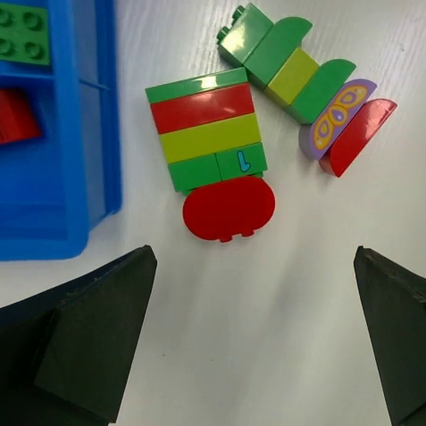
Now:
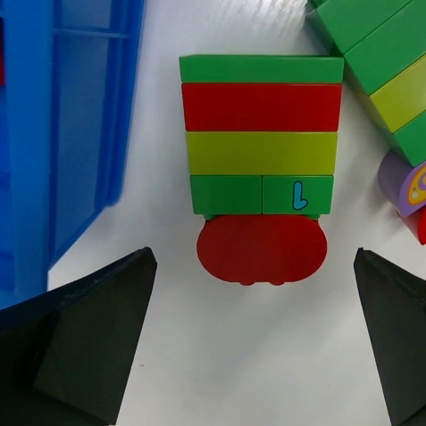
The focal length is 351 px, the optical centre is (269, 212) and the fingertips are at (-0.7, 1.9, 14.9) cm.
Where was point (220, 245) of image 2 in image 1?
[199, 211]
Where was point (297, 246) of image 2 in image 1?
[253, 199]
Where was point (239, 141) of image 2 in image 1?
[194, 133]
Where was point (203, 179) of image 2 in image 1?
[177, 164]
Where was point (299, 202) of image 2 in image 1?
[244, 165]
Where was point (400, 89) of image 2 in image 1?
[285, 76]
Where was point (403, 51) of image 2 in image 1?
[278, 54]
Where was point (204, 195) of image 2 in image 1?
[180, 175]
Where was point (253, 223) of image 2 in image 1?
[218, 188]
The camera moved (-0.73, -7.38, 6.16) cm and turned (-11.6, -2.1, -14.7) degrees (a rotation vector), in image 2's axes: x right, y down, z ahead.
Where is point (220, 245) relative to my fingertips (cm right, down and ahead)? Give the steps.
Same point in image 1: (199, 211)
Lens distortion: small
Corrected for the turn = (199, 211) rotated by (11.6, 2.1, 14.7) degrees = (222, 123)
Disparity in y = 123 - 245 = -122 px
Pixels from centre = 123 - 212 = -89 px
Depth = (focal length × move down - pixels from centre × move ahead) / disparity = (351 × (-7.38) - (-89) × 6.16) / (-122) = (-2590.38 - (-548.24)) / (-122) = -2042.14 / (-122) = 16.7 cm
Right of the camera = (x - centre x) × depth / focal length = (220 - 269) × 16.7 / 351 = -2.3 cm
Down from the camera = (y - centre y) × depth / focal length = (245 - 212) × 16.7 / 351 = 1.6 cm
From the fingertips = (right, down, depth) - fingertips = (-2.3, 1.6, 16.7) - (-0.7, 1.9, 14.9) = (-1.6, -0.3, 1.8) cm
Between the fingers? maybe
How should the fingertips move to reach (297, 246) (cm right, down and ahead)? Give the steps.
Same point in image 1: (253, 199)
Lens distortion: small
Corrected for the turn = (253, 199) rotated by (11.6, 2.1, 14.7) degrees = (279, 125)
Disparity in y = 125 - 246 = -121 px
Pixels from centre = 125 - 212 = -87 px
Depth = (focal length × move down - pixels from centre × move ahead) / disparity = (351 × (-7.38) - (-87) × 6.16) / (-121) = (-2590.38 - (-535.92)) / (-121) = -2054.46 / (-121) = 17.0 cm
Right of the camera = (x - centre x) × depth / focal length = (297 - 269) × 17.0 / 351 = 1.4 cm
Down from the camera = (y - centre y) × depth / focal length = (246 - 212) × 17.0 / 351 = 1.6 cm
From the fingertips = (right, down, depth) - fingertips = (1.4, 1.6, 17.0) - (-0.7, 1.9, 14.9) = (2.1, -0.3, 2.1) cm
Between the fingers? maybe
